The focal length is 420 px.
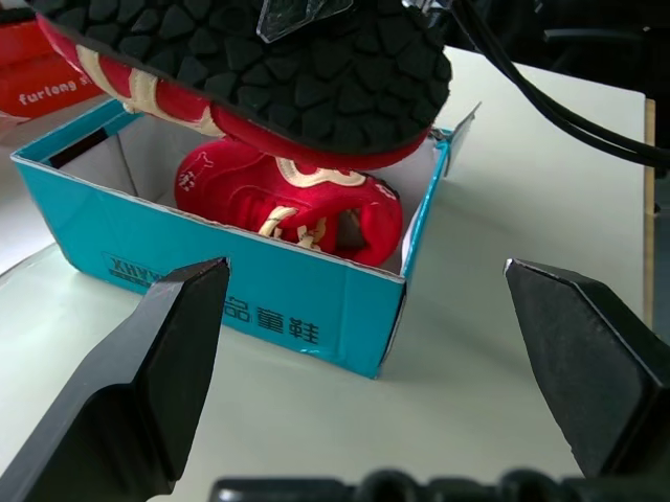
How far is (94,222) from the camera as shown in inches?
8.50

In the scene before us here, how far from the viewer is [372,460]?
0.188 meters

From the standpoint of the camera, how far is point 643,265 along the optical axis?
0.299 m

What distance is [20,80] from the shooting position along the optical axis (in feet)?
1.240

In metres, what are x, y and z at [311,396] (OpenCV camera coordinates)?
(-0.011, 0.073, 0.208)

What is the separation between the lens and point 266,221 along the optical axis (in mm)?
244

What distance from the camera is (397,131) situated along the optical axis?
0.129m

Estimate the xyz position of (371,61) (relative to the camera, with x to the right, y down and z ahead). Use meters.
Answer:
(0.012, -0.061, 0.130)

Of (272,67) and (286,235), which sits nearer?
(272,67)

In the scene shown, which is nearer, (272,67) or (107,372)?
(107,372)

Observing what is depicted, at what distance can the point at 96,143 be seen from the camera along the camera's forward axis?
25.0 centimetres

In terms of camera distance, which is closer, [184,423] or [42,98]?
[184,423]

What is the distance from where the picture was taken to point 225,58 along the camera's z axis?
123 mm

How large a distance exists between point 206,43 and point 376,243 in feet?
0.495

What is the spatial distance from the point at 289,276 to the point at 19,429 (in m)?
0.144

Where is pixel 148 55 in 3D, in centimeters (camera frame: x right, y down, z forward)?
(-5.6, -6.0, 12.4)

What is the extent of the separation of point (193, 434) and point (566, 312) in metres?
0.074

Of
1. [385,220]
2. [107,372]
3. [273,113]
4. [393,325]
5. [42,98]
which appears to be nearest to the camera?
[107,372]

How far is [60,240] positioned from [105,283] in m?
0.036

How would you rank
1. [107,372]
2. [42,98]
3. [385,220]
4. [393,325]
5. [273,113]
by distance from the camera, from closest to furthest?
1. [107,372]
2. [273,113]
3. [393,325]
4. [385,220]
5. [42,98]

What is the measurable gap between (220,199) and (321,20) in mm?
154

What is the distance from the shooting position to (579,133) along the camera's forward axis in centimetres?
20.5
